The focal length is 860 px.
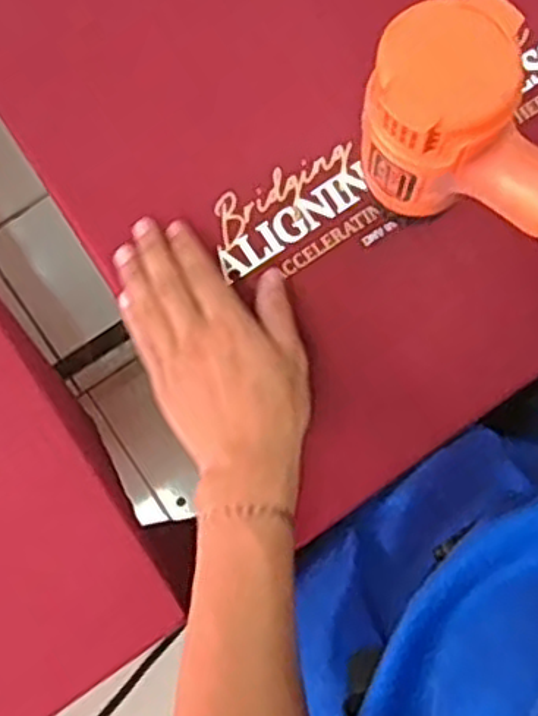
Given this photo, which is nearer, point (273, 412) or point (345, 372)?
point (273, 412)

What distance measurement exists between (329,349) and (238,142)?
0.503 ft

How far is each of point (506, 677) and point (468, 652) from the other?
1.01 inches

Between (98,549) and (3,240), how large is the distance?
3.181 feet

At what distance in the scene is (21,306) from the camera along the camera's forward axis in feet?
4.681

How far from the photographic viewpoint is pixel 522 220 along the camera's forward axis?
1.318 feet

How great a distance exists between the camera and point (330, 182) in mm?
575

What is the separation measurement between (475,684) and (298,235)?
11.82 inches

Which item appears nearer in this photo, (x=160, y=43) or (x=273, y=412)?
(x=273, y=412)

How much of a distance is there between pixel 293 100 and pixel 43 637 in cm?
38.1

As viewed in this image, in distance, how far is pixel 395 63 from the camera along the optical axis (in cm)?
33.8

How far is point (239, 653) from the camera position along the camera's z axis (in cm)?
43.1

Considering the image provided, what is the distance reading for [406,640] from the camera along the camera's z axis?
41.7 centimetres

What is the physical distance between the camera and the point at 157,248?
53.7 cm

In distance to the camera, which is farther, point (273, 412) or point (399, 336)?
point (399, 336)

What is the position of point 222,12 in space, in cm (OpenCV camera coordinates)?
(-3.2, -23.8, 56.8)

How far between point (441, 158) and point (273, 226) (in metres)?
0.214

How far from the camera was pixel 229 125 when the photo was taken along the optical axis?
0.575 meters

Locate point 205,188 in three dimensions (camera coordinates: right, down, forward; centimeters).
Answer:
(-4.3, -11.6, 57.1)

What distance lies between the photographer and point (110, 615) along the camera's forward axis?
21.89 inches

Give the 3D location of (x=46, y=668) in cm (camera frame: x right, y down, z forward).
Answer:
(-13.7, 18.8, 55.5)
